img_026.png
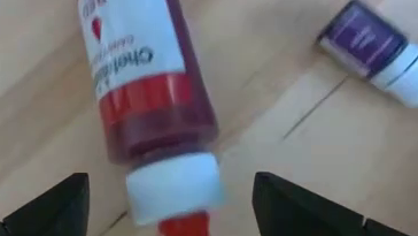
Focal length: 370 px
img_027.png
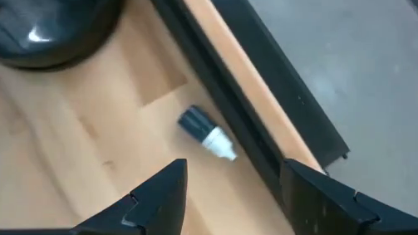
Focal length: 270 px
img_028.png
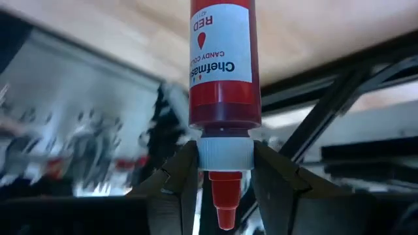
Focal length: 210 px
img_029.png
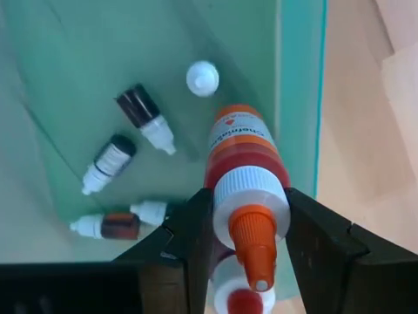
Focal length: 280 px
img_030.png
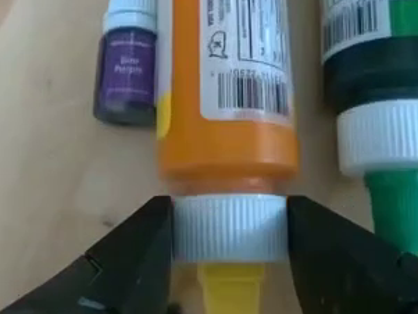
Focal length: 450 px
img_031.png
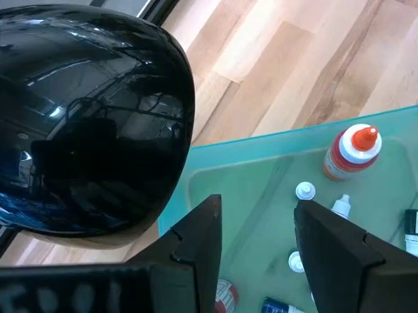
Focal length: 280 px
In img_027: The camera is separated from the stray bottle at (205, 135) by one hundred ninety-four millimetres.
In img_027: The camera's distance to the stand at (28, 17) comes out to one hundred ninety-three millimetres.
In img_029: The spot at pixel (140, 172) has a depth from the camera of two hundred eleven millimetres.
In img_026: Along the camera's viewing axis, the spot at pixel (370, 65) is one hundred thirty-nine millimetres out.
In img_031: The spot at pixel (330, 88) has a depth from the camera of three hundred three millimetres.
